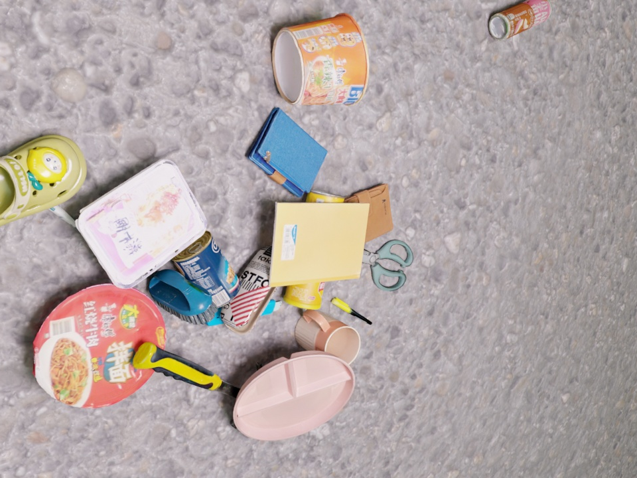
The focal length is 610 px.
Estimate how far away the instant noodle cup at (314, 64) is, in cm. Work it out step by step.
Edge pixels: (271, 59), (368, 59)
Actual span across the line of sight ~ 15.7 cm
Span in pixels = 368 - 271 = 97 px
Depth = focal length * actual span / span in pixels = 610 * 15.7 / 97 = 98.7 cm
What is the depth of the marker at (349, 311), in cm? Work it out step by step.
Edge pixels: (331, 298), (372, 324)
Actual span across the line of sight ~ 9.7 cm
Span in pixels = sqrt((372 - 331)**2 + (324 - 298)**2) = 49 px
Depth = focal length * actual span / span in pixels = 610 * 9.7 / 49 = 120.8 cm
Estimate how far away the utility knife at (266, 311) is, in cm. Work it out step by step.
Edge pixels: (207, 322), (281, 305)
Actual span across the line of sight ~ 13.5 cm
Span in pixels = sqrt((281 - 207)**2 + (322 - 305)**2) = 76 px
Depth = focal length * actual span / span in pixels = 610 * 13.5 / 76 = 108.4 cm
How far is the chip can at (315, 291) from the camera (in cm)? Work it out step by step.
Edge pixels: (326, 192), (300, 308)
Actual span across the line of sight ~ 21.7 cm
Span in pixels = sqrt((326 - 300)**2 + (308 - 192)**2) = 119 px
Depth = focal length * actual span / span in pixels = 610 * 21.7 / 119 = 111.2 cm
